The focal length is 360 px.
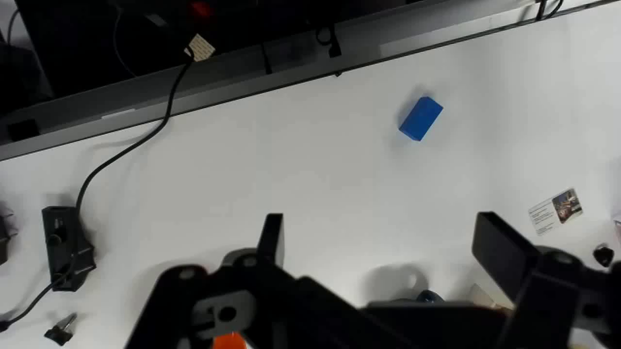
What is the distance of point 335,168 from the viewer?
554 millimetres

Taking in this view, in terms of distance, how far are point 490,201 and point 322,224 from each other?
0.902 ft

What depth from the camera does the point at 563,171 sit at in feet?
1.888

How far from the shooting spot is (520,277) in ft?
0.414

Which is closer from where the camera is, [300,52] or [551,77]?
[551,77]

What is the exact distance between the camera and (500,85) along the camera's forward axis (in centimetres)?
54.1

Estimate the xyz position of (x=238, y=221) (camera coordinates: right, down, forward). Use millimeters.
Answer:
(-118, 70, 564)

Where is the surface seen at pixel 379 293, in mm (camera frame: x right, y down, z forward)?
(112, 195, 601)

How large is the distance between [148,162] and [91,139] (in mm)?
87

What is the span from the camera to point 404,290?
0.602m

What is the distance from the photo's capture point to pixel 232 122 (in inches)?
20.97

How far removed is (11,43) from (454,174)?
4.006 feet

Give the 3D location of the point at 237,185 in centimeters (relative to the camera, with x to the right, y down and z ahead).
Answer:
(-11.7, 1.3, 55.2)

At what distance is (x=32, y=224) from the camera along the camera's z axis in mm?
552

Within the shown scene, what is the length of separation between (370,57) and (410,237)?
292mm

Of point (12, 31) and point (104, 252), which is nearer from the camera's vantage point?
point (104, 252)

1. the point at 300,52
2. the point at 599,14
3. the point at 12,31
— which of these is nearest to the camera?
the point at 599,14

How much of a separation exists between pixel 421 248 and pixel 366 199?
12.8 centimetres

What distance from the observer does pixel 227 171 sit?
547 millimetres

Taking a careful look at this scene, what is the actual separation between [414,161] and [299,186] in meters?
0.184

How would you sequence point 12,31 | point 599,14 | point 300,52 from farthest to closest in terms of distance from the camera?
1. point 12,31
2. point 300,52
3. point 599,14

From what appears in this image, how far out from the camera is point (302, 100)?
0.530m

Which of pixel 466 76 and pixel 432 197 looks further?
pixel 432 197
